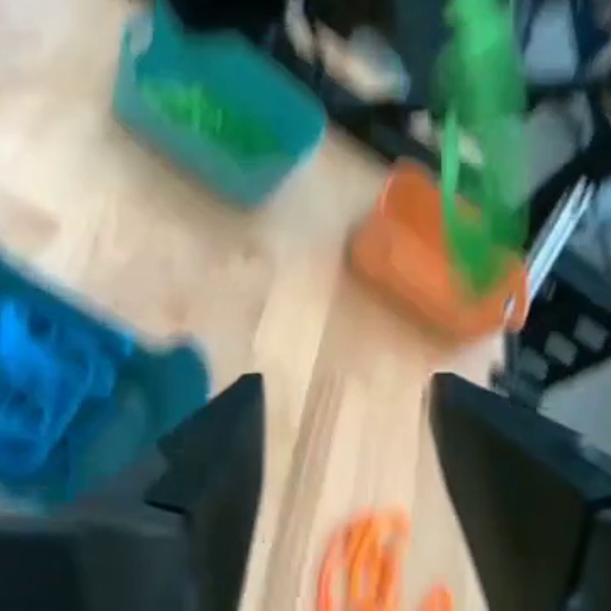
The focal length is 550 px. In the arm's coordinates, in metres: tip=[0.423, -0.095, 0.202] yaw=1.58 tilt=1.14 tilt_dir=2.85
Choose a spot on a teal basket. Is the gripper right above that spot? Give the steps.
Teal basket: pixel (214, 60)
Where the gripper would land: (74, 607)
Offset right in the picture ~ -0.004 m
Offset up in the picture ~ 0.389 m
Picture right, in the arm's axes = (cos(yaw), sin(yaw)) = (cos(1.58), sin(1.58)) = (-0.009, 1.000)
Picture up, in the arm's axes = (-sin(yaw), cos(yaw)) = (-1.000, -0.009)
Move = offset right * picture right + offset up * picture up = -0.004 * (-0.009, 1.000) + 0.389 * (-1.000, -0.009) = (-0.389, -0.008) m
Target = tip + move = (0.423, -0.095) + (-0.389, -0.008) = (0.034, -0.103) m
Length of the move = sqrt((-0.389)**2 + (-0.008)**2) = 0.389 m
Lined up (within 0.02 m)? 0.389 >= 0.02, so no
